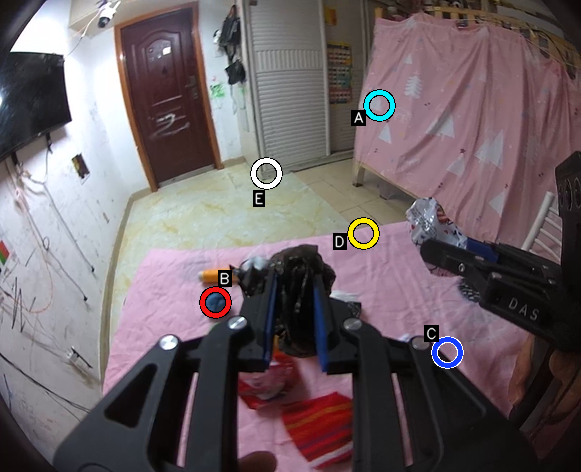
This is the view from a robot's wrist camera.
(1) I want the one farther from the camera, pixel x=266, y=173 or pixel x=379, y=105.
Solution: pixel x=266, y=173
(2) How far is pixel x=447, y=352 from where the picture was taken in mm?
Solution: 183 millimeters
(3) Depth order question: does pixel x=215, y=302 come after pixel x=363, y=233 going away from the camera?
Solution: no
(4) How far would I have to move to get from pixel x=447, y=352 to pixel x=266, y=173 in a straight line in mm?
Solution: 2106 millimeters
